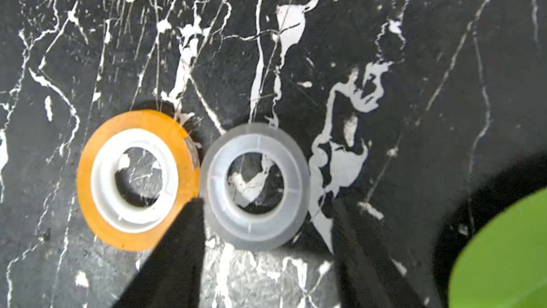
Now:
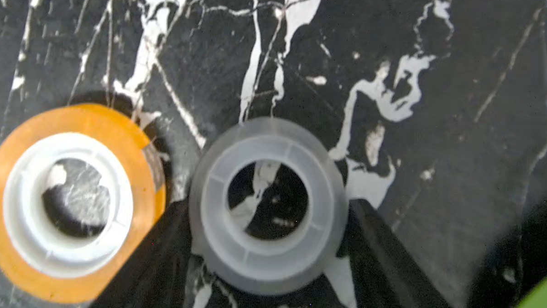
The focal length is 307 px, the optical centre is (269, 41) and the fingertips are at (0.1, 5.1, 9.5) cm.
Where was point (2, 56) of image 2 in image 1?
[86, 79]
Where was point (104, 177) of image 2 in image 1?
[158, 159]
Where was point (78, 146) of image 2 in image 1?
[139, 139]
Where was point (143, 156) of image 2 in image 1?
[184, 144]
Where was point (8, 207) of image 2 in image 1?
[94, 183]
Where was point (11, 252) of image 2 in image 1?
[96, 215]
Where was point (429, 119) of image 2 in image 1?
[391, 109]
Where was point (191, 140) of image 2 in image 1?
[216, 132]
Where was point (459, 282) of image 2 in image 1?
[421, 236]
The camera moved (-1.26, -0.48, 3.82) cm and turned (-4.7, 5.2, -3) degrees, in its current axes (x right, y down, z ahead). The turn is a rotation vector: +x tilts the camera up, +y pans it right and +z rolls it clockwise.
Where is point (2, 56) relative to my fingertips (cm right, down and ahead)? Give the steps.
Match in image 1: (86, 79)
Lens distortion: small
Corrected for the turn = (86, 79) rotated by (4.7, -5.2, 3) degrees = (46, 44)
Disparity in x = 46 - 2 = 44 px
Pixels from centre = 46 - 269 = -223 px
Depth = (focal length × move right - pixels from centre × move ahead) / disparity = (307 × (-1.26) - (-223) × 3.82) / 44 = (-386.82 - (-851.86)) / 44 = 465.04 / 44 = 10.6 cm
Right of the camera = (x - centre x) × depth / focal length = (2 - 269) × 10.6 / 307 = -9.2 cm
Down from the camera = (y - centre y) × depth / focal length = (56 - 41) × 10.6 / 307 = 0.5 cm
From the fingertips = (right, down, depth) - fingertips = (-9.2, 0.5, 10.6) - (0.1, 5.1, 9.5) = (-9.3, -4.6, 1.1) cm
Between the fingers? no
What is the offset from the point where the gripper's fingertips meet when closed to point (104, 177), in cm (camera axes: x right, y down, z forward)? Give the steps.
Match in image 1: (158, 159)
Lens distortion: small
Corrected for the turn = (158, 159) rotated by (4.7, -5.2, 3) degrees = (123, 128)
Disparity in y = 128 - 177 = -49 px
Pixels from centre = 128 - 41 = 87 px
Depth = (focal length × move down - pixels from centre × move ahead) / disparity = (307 × (-0.48) - 87 × 3.82) / (-49) = (-147.36 - 332.34) / (-49) = -479.7 / (-49) = 9.8 cm
Right of the camera ≈ -5.3 cm
Down from the camera ≈ 4.0 cm
From the fingertips = (right, down, depth) - fingertips = (-5.3, 4.0, 9.8) - (0.1, 5.1, 9.5) = (-5.4, -1.1, 0.3) cm
Between the fingers? no
